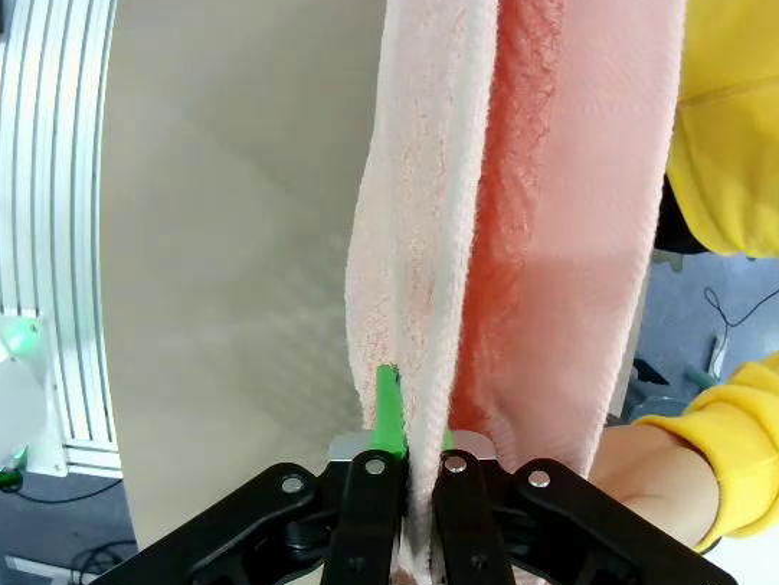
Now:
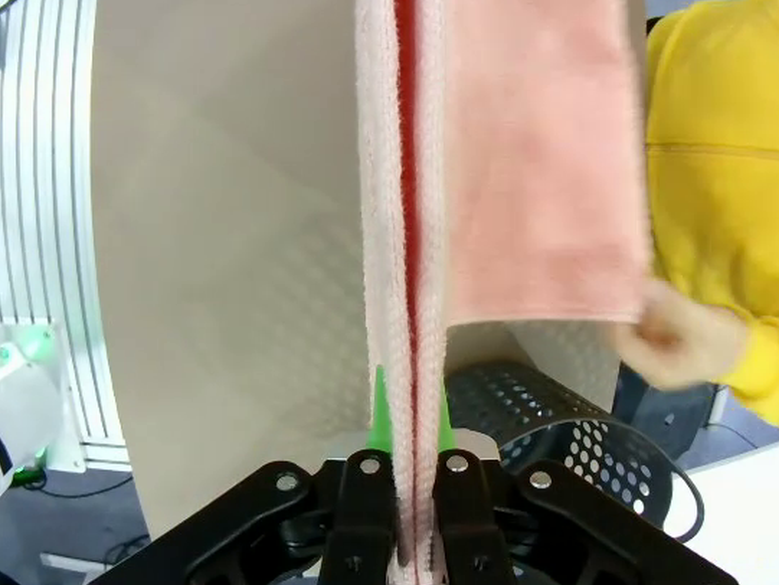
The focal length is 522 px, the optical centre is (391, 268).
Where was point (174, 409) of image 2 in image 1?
[174, 414]
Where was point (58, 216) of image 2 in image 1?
[54, 202]
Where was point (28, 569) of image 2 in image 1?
out of view
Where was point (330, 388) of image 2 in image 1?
[342, 396]
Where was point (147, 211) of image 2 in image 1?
[160, 198]
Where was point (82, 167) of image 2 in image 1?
[85, 152]
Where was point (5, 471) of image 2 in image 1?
out of view
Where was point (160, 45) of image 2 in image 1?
[187, 24]
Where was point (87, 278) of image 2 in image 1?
[81, 270]
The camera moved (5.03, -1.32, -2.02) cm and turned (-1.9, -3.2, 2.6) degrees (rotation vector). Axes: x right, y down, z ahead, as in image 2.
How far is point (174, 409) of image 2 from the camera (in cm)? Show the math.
Same point in image 1: (174, 414)
Lens distortion: too large to triangulate
Depth ≈ 52.9 cm
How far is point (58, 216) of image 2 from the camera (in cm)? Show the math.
Same point in image 1: (54, 202)
Lens distortion: too large to triangulate
Depth ≈ 59.3 cm
